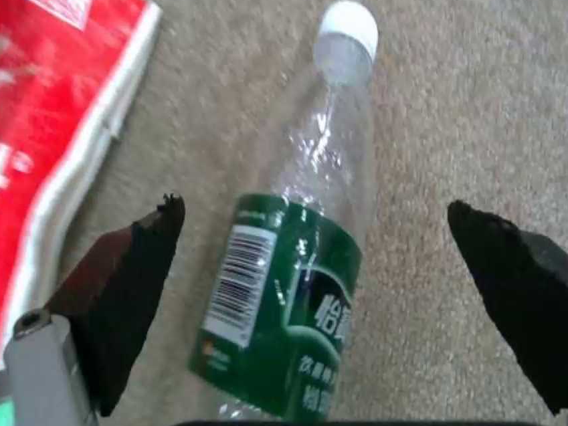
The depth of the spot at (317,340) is 0.12 m.
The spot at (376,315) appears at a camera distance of 0.17 m.
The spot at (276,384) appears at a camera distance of 0.11 m.
